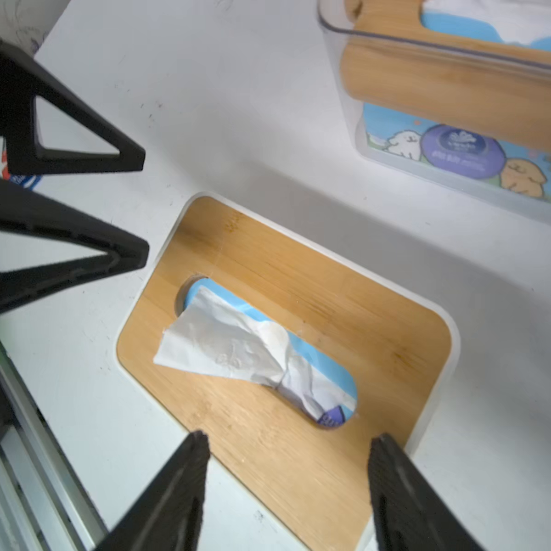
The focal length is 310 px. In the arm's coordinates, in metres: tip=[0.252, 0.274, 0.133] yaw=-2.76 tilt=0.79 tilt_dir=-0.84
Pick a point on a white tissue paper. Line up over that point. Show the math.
White tissue paper: at (220, 349)
Spot straight below the gripper: (322, 420)
Gap right in the image ≈ -0.050 m
Gap up in the image ≈ 0.031 m
Image right, in the arm's axes = (cos(yaw), sin(yaw)) = (cos(-2.76), sin(-2.76)) = (-0.928, -0.372)
Image up, in the arm's axes = (-sin(yaw), cos(yaw)) = (0.372, -0.928)
Move = gap right * image right + gap up * image up = -0.050 * (-0.928, -0.372) + 0.031 * (0.372, -0.928) = (0.058, -0.010) m
New position = tip + move = (0.252, 0.274) + (0.058, -0.010) = (0.310, 0.264) m
Distance to move = sqrt(0.058^2 + (-0.010)^2) = 0.059 m
Lined up to begin with (within 0.02 m)? 0.059 >= 0.02, so no
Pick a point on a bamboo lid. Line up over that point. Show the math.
Bamboo lid: at (363, 305)
Spot straight below the gripper: (322, 420)
Gap right in the image ≈ 0.022 m
Gap up in the image ≈ 0.050 m
Image right, in the arm's axes = (cos(yaw), sin(yaw)) = (cos(-2.76), sin(-2.76)) = (-0.928, -0.372)
Image up, in the arm's axes = (-sin(yaw), cos(yaw)) = (0.372, -0.928)
Move = gap right * image right + gap up * image up = 0.022 * (-0.928, -0.372) + 0.050 * (0.372, -0.928) = (-0.002, -0.055) m
New position = tip + move = (0.252, 0.274) + (-0.002, -0.055) = (0.250, 0.219) m
Distance to move = sqrt((-0.002)^2 + (-0.055)^2) = 0.055 m
Lined up to begin with (within 0.02 m)? 0.055 >= 0.02, so no
